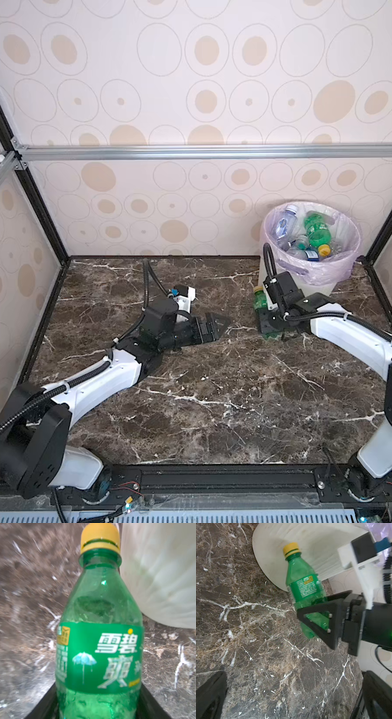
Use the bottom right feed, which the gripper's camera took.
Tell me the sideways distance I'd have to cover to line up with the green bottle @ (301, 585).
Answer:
It's 1.4 cm right.
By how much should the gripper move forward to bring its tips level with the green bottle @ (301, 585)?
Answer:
Roughly 15.4 cm ahead of the tips.
